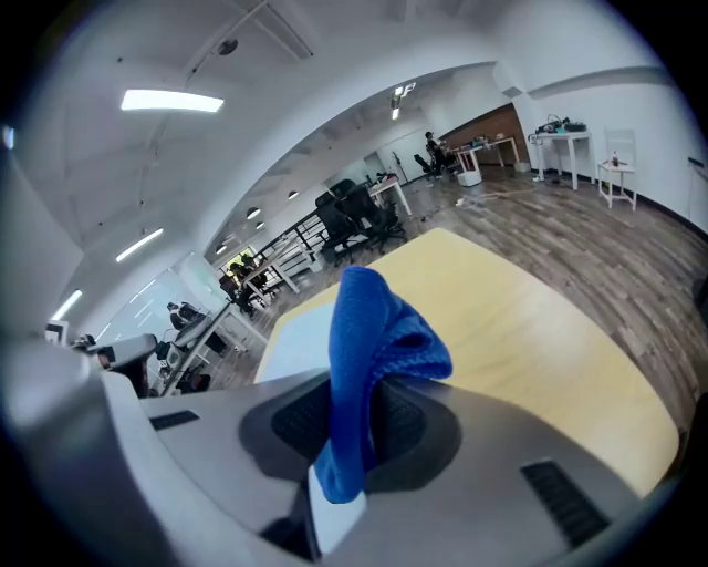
Is pixel (x=268, y=295) nearer the camera than pixel (x=366, y=256), or is it the reverse?
pixel (x=366, y=256)
For this image, determine the depth of pixel (x=273, y=146). [m] A rough figure will do.
2.3 meters
Which is closer: pixel (x=488, y=218), pixel (x=467, y=196)?
pixel (x=488, y=218)
Find the distance between pixel (x=263, y=148) and the camera. [m] A rough figure will do.
2.3 meters
Can you tell how far pixel (x=267, y=312) is from the camera? [m] A rough figure will do.
3.1 meters
